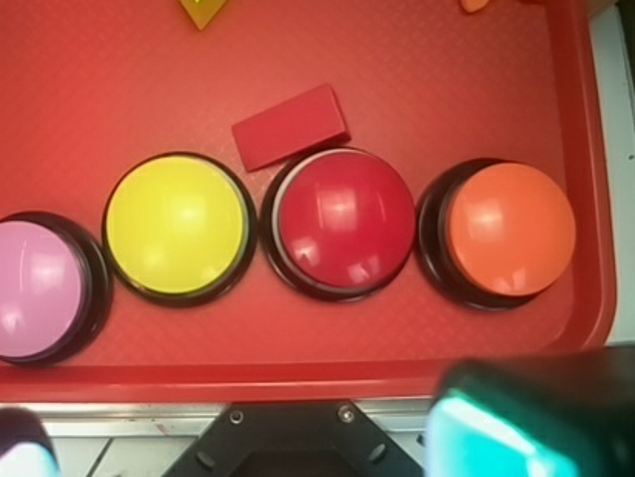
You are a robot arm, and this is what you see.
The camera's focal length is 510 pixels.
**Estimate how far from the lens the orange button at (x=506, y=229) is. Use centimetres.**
I'd estimate 26.3 centimetres.

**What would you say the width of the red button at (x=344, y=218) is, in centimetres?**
Somewhere near 7.8 centimetres.

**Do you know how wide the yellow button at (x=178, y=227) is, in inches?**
Approximately 3.1 inches.

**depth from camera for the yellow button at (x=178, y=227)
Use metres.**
I'd say 0.262 metres.

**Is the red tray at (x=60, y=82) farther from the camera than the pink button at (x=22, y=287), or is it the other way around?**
The red tray is farther.

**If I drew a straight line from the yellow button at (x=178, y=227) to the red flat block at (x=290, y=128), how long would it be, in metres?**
Straight line: 0.088 metres.

